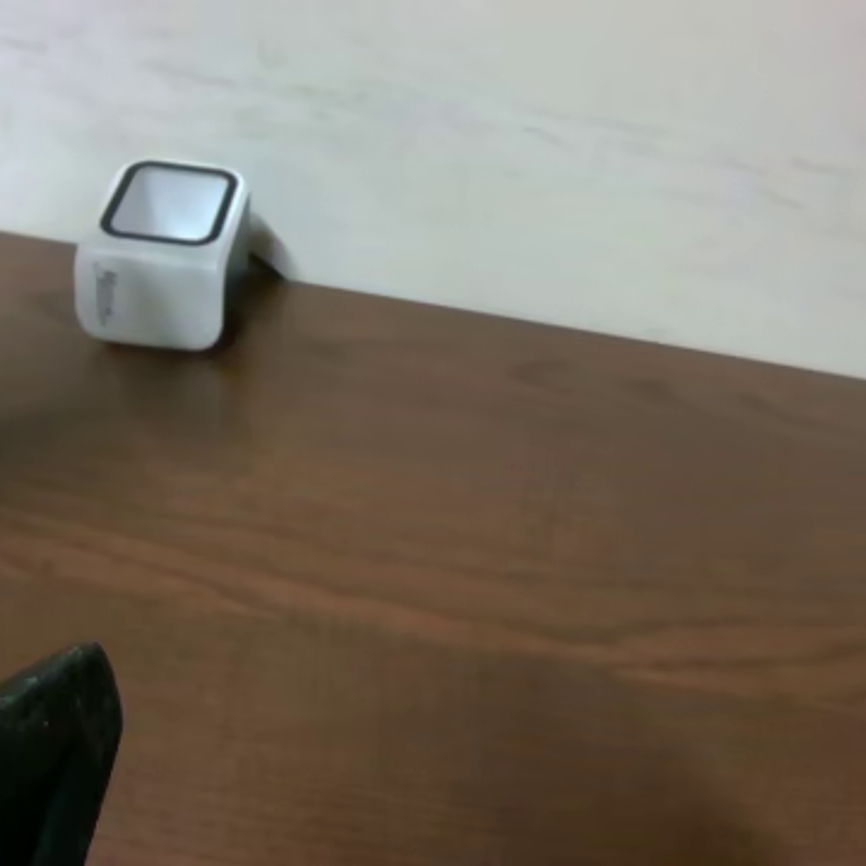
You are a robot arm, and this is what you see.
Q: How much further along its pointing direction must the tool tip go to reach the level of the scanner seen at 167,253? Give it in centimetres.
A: 39.0
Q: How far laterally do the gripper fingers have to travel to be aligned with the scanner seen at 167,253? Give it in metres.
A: 0.199 to the left
